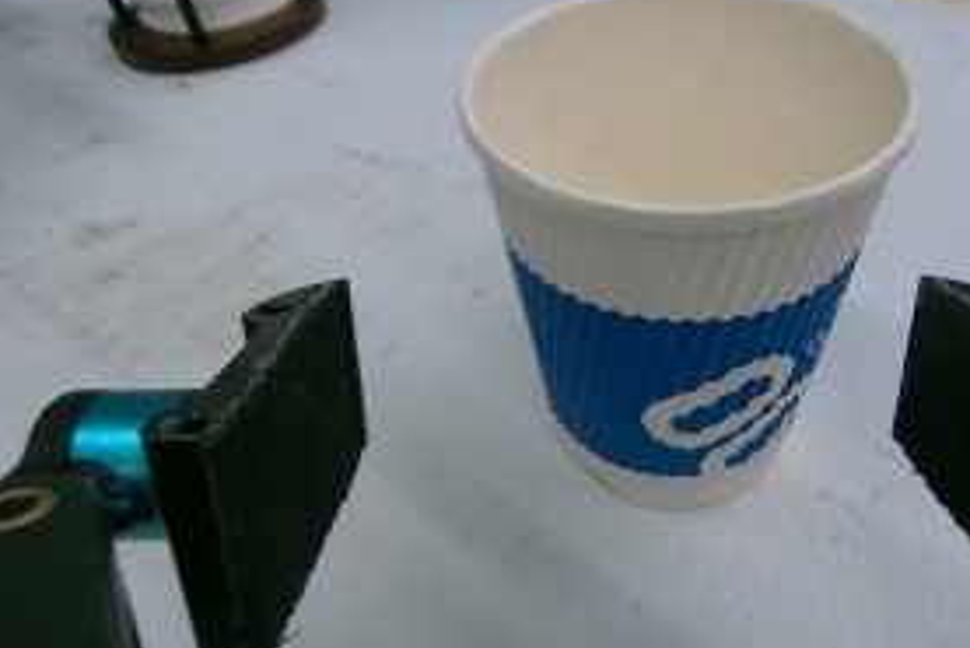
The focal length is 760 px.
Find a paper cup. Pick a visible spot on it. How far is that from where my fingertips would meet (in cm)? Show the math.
Where the fingertips would meet: at (631, 424), depth ≈ 11.2 cm
Paper cup: at (691, 113), depth ≈ 16.1 cm
Ahead = object depth - fingertip depth = 16.1 - 11.2 = 4.9 cm
Right of the fingertips ≈ 1.7 cm
Down from the fingertips ≈ -6.2 cm
Total distance = √(ahead² + right² + down²) = √(4.9² + 1.7² + (-6.2)²) = 8.1 cm
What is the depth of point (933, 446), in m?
0.105
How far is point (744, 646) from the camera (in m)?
0.151
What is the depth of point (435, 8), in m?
0.390
